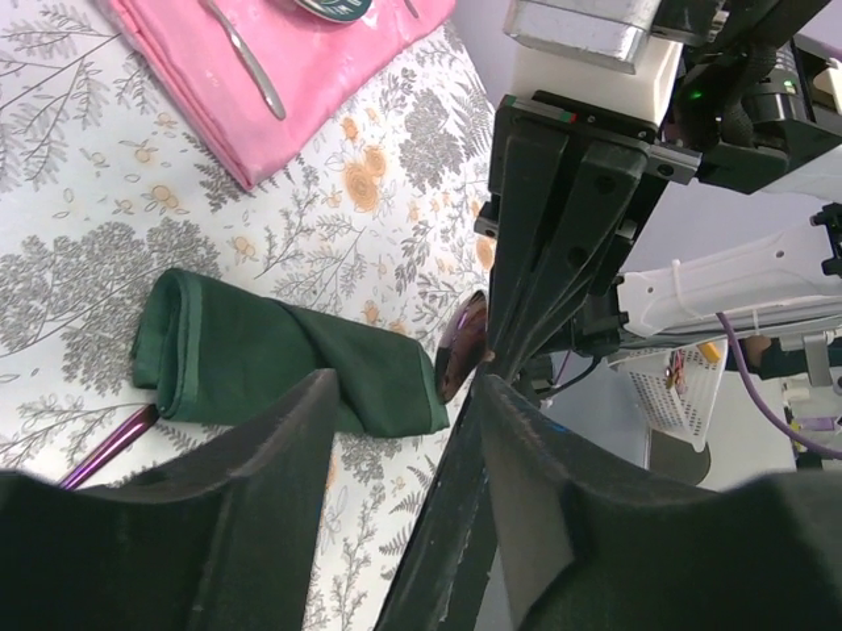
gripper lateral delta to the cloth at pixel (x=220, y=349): Left 108 mm.
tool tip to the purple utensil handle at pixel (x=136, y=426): 198 mm.
